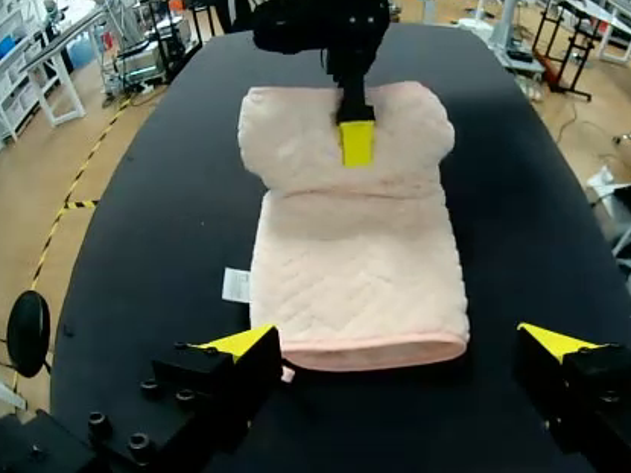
Of the spot at pixel (622, 76) and the spot at pixel (383, 236), the camera is farther from the spot at pixel (622, 76).
The straight-line distance between the spot at pixel (361, 298) and the pink towel seen at (358, 259) is 3.5 centimetres.
The segment joining the spot at pixel (622, 76) and the spot at pixel (183, 52) has a length of 400.1 centimetres.
The pink towel seen at (358, 259) is at a depth of 25.9 centimetres.
Going straight from the spot at pixel (329, 198) to the spot at pixel (326, 120) covers 7.4 centimetres.
